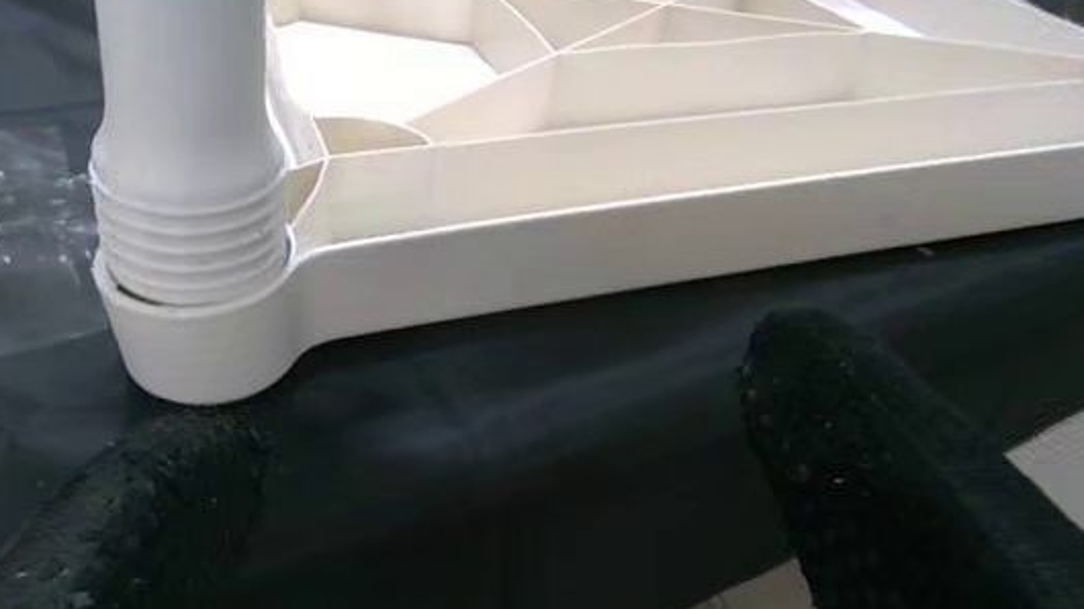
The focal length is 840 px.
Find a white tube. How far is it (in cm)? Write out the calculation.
Position in the image: (189, 166)
Edge pixels: (105, 91), (264, 84)
Size in the image = √((264 − 105)² + (91 − 84)²) = 159 px
True size ≈ 3.5 cm
Distance from the camera = focal length × true size / size in the image = 840 × 3.5 / 159 = 18.5 cm
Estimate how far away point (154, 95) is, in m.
0.18
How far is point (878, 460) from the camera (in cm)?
7.3
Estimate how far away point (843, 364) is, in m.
0.08
